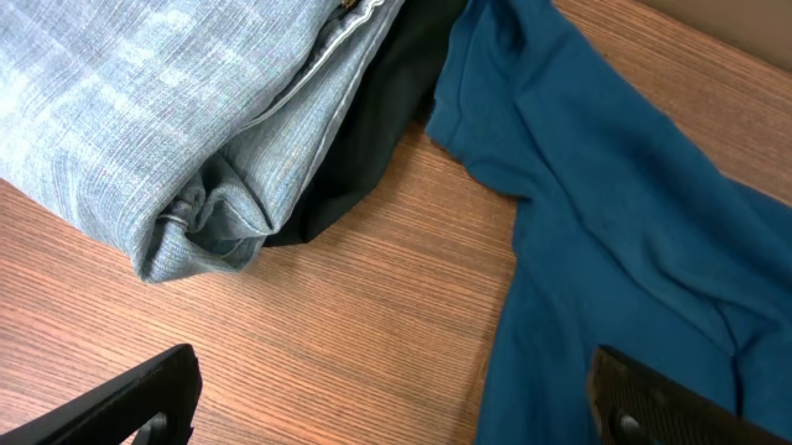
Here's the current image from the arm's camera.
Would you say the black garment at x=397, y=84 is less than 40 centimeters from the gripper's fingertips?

yep

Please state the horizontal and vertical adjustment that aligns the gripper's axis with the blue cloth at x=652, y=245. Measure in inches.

right by 7.2 inches / down by 2.6 inches

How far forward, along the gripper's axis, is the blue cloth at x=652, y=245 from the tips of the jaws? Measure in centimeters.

17.6 centimeters

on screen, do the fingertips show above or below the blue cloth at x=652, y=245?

below

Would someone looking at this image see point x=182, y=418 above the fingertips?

nope

